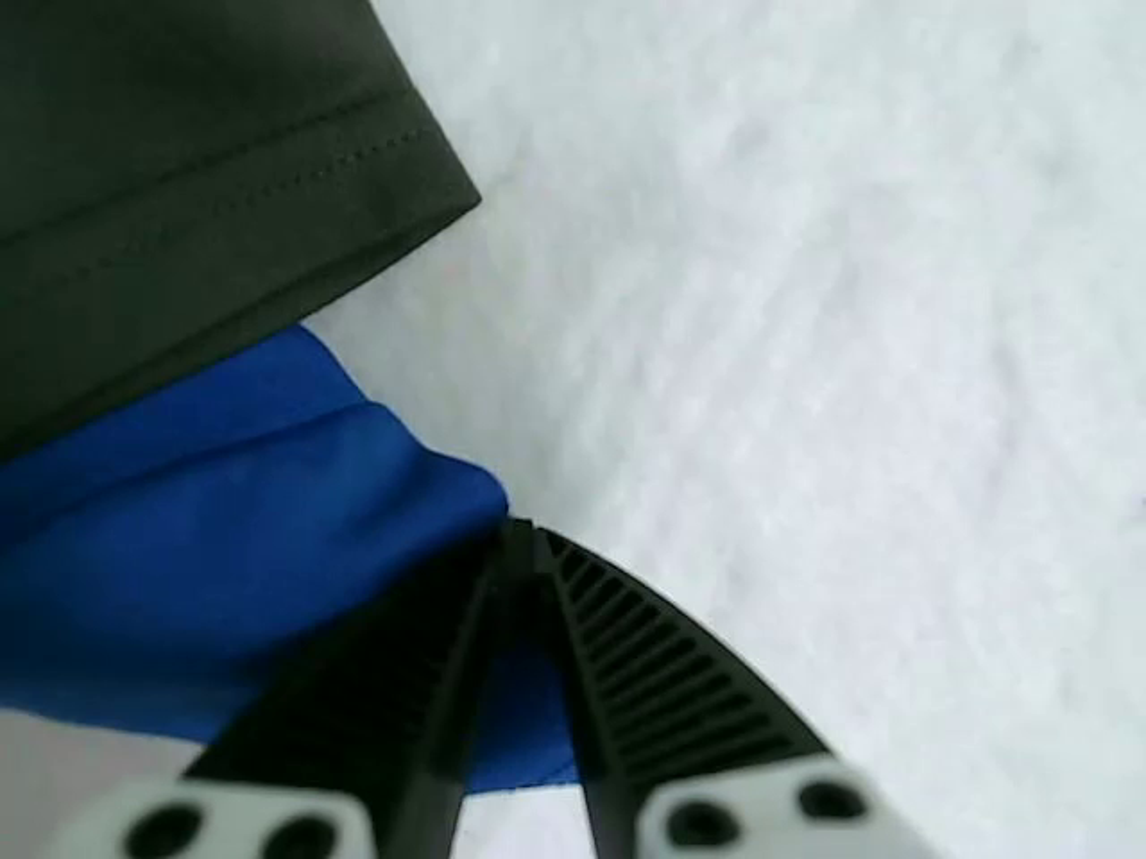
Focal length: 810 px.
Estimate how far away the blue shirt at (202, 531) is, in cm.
10.1
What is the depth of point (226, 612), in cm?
10.2
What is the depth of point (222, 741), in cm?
8.2
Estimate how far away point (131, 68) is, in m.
0.095
